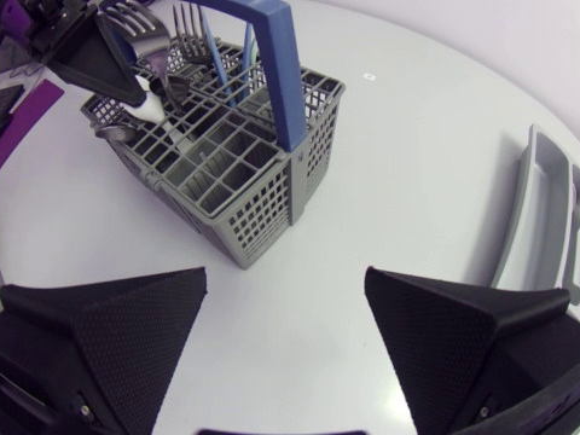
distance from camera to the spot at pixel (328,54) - 40.9 cm
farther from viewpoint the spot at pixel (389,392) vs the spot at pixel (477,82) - the spot at pixel (477,82)
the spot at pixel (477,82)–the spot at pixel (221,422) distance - 64.1 cm
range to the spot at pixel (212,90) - 19.5 cm
